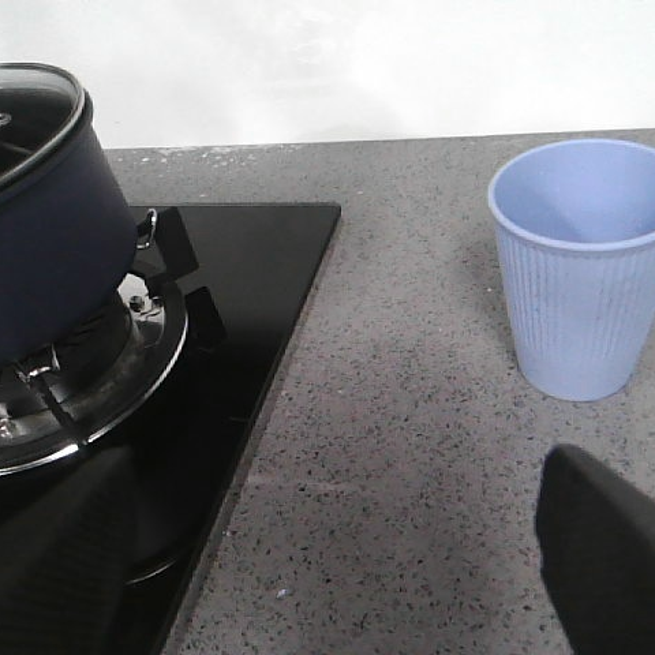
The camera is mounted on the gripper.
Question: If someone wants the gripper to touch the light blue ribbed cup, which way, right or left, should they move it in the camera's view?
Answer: right

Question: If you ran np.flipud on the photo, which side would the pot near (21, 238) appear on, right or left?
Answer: left

